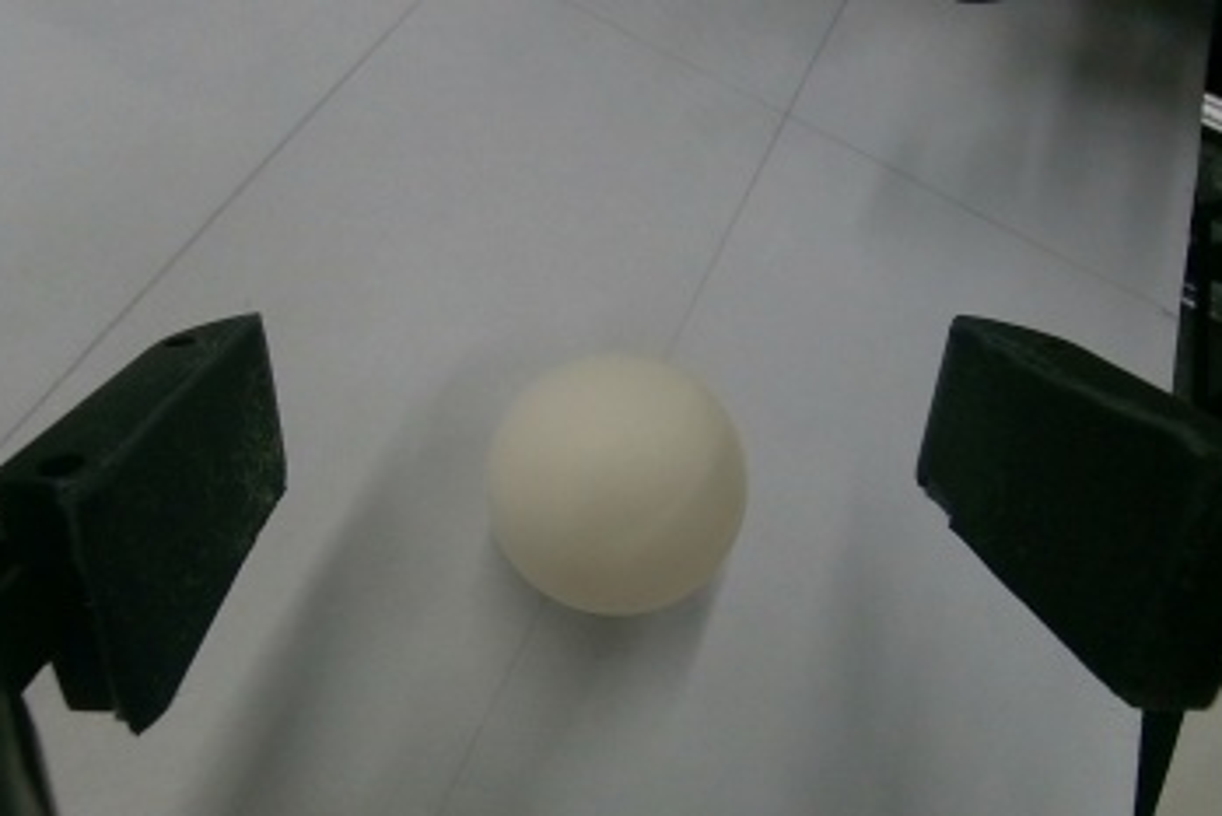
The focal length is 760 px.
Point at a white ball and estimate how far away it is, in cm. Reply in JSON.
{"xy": [618, 488], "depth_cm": 10.2}
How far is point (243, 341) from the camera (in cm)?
8.8
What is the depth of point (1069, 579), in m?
0.08
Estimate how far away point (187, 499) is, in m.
0.08
